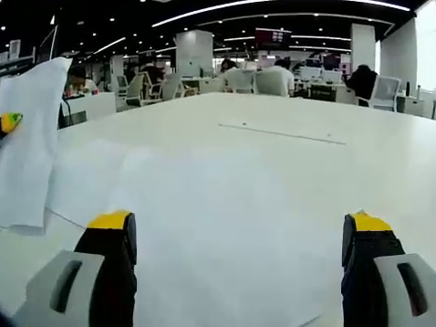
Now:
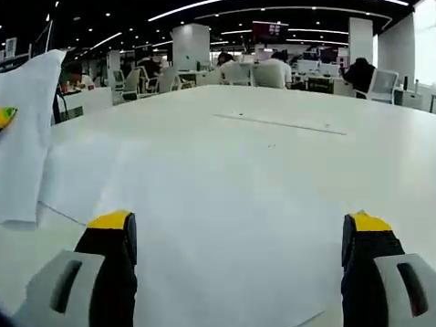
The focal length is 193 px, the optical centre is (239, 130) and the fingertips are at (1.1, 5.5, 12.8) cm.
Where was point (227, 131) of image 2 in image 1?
[230, 139]
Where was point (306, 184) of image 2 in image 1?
[307, 193]
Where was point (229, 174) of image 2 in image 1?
[231, 184]
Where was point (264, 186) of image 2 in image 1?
[265, 195]
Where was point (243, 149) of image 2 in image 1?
[245, 159]
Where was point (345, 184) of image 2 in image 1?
[344, 193]
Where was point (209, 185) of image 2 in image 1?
[211, 194]
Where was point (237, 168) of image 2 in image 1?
[239, 178]
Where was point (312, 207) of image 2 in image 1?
[312, 214]
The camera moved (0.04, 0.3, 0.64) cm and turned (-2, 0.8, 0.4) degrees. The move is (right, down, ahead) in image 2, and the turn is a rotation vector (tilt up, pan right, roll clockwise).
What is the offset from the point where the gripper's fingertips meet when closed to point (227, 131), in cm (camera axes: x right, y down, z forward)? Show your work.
Same point in image 1: (230, 139)
Lens distortion: small
Corrected for the turn = (230, 139) rotated by (2, -0.8, -0.4) degrees = (227, 132)
Shift in y = 132 − 131 = 1 px, too small to triangulate
Estimated depth ≈ 34.5 cm
Right of the camera = (x − centre x) × depth ÷ focal length = (227 − 239) × 34.5 ÷ 193 = -2.1 cm
Down from the camera = (y − centre y) × depth ÷ focal length = (131 − 130) × 34.5 ÷ 193 = 0.2 cm
Offset = (right, down, depth) − fingertips = (-2.1, 0.2, 34.5) − (1.1, 5.5, 12.8) = (-3.2, -5.3, 21.7) cm
Between the fingers? no
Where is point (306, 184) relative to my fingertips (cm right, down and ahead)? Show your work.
Same point in image 1: (307, 193)
Lens distortion: small
Corrected for the turn = (307, 193) rotated by (2, -0.8, -0.4) degrees = (304, 185)
Shift in x = 304 − 306 = -2 px, too small to triangulate
Estimated depth ≈ 18.8 cm
Right of the camera ≈ 7.1 cm
Down from the camera ≈ 5.7 cm
Offset = (right, down, depth) − fingertips = (7.1, 5.7, 18.8) − (1.1, 5.5, 12.8) = (6.0, 0.2, 6.0) cm
Between the fingers? no
